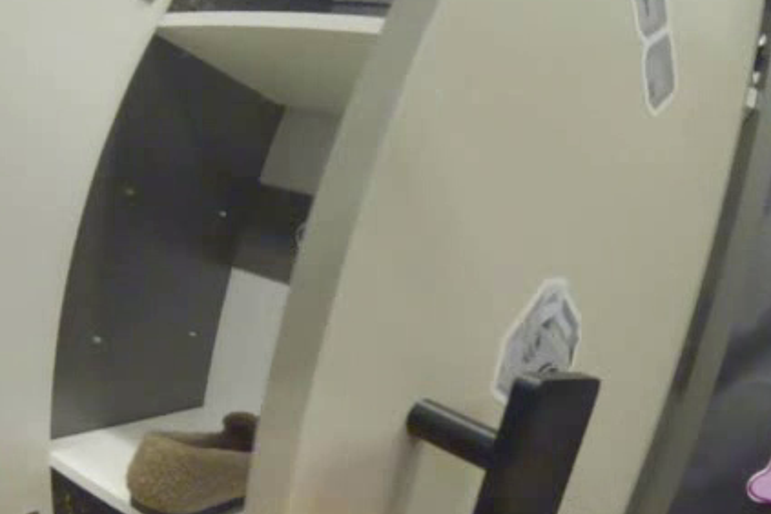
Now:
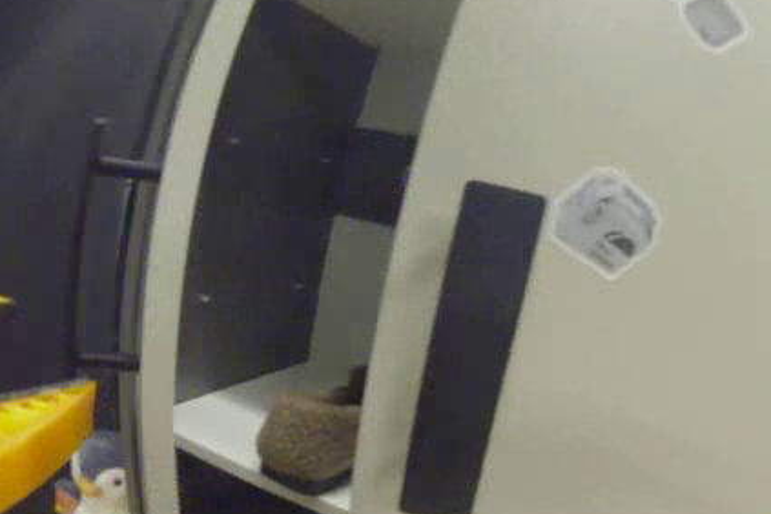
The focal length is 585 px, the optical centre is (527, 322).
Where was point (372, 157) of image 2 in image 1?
[270, 214]
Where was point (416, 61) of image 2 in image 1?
[317, 122]
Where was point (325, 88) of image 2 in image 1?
[226, 144]
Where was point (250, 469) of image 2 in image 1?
[123, 501]
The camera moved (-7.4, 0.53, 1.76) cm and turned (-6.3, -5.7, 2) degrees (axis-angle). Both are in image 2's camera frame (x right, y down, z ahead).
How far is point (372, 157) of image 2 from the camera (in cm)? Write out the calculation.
In image 1: (270, 214)
Lens distortion: too large to triangulate
Estimated depth ≈ 65.9 cm
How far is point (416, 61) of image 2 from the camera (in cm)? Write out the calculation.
In image 1: (317, 122)
Lens distortion: too large to triangulate
Estimated depth ≈ 63.4 cm
